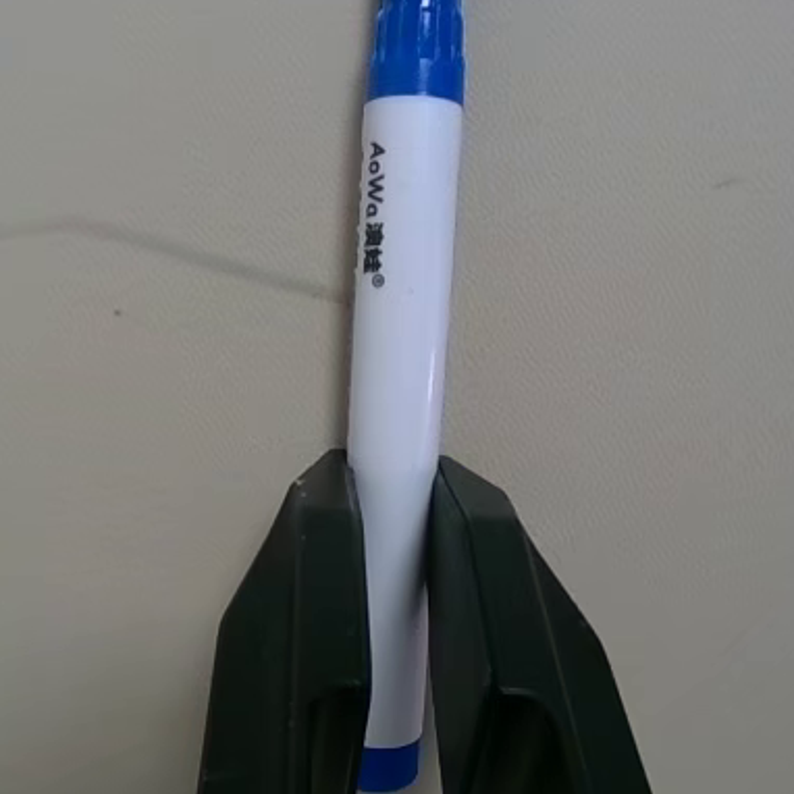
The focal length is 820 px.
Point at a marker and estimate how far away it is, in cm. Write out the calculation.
Pixel: (416, 77)
Edge pixels: (354, 361), (443, 366)
Apparent size = √((443 − 354)² + (366 − 361)²) = 89 px
Real size ≈ 1.2 cm
Distance = focal length × real size / apparent size = 820 × 1.2 / 89 = 11.1 cm
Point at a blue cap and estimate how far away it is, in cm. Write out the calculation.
Pixel: (420, 21)
Edge pixels: (379, 17), (463, 20)
Apparent size = √((463 − 379)² + (20 − 17)²) = 84 px
Real size ≈ 1.1 cm
Distance = focal length × real size / apparent size = 820 × 1.1 / 84 = 10.7 cm
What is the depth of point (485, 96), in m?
0.126
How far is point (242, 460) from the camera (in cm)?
13.2
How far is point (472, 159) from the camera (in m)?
0.127
